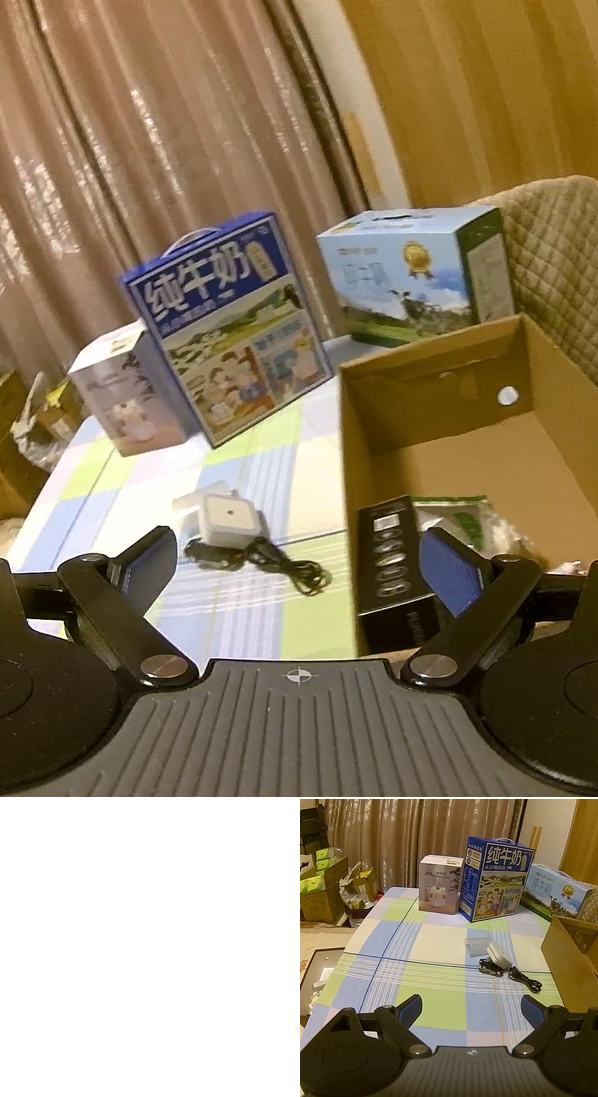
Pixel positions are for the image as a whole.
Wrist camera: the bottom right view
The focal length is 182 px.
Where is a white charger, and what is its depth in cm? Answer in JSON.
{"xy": [498, 952], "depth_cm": 43.0}
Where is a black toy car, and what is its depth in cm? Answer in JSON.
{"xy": [491, 967], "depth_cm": 43.7}
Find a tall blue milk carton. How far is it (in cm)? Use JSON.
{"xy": [496, 880], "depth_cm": 54.0}
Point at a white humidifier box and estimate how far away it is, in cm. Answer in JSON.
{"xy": [440, 883], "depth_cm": 54.7}
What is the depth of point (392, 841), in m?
1.244
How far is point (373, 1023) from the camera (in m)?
0.083
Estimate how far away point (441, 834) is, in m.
1.270
